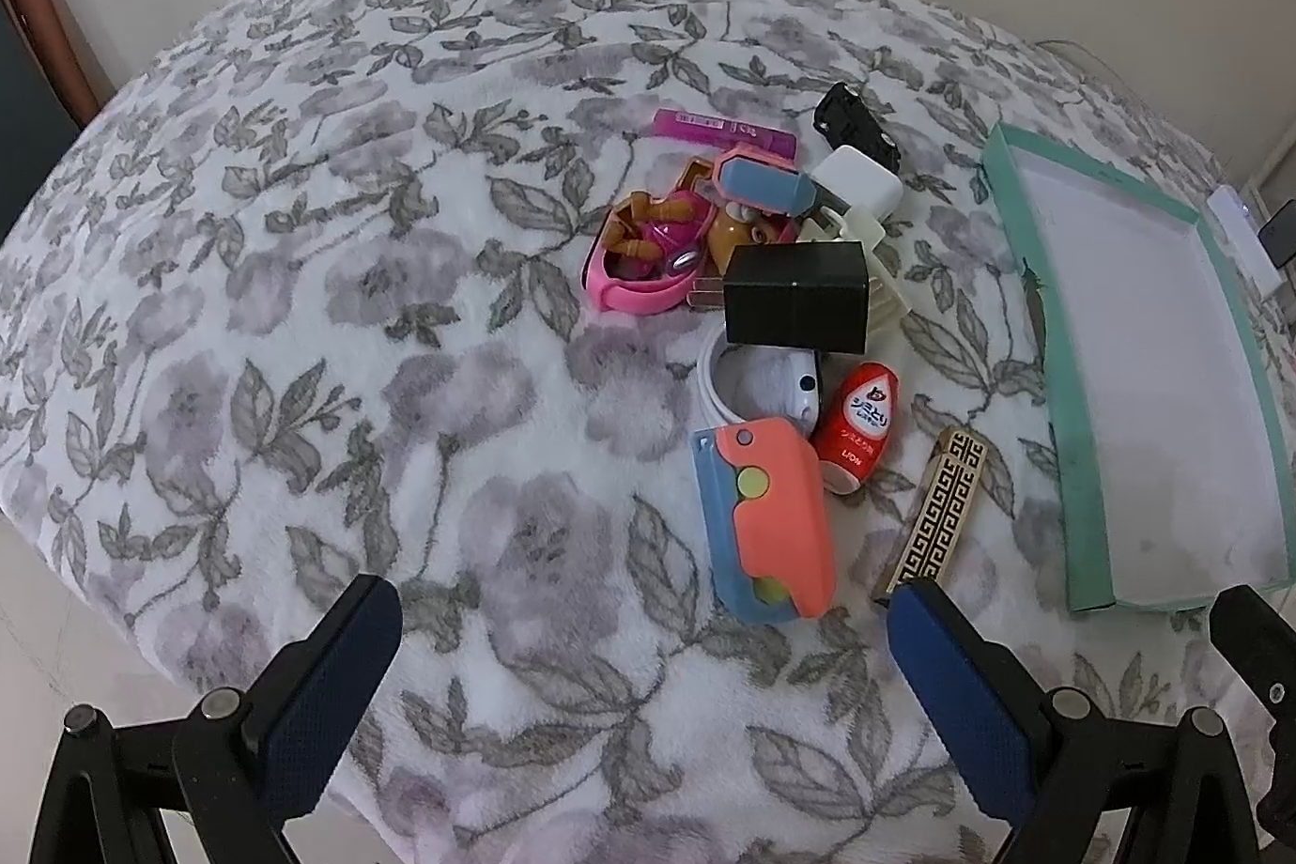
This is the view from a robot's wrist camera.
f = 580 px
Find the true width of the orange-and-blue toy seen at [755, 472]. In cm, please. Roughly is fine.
Something like 4 cm.

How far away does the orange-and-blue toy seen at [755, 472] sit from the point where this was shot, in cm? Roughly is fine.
About 18 cm from the camera.

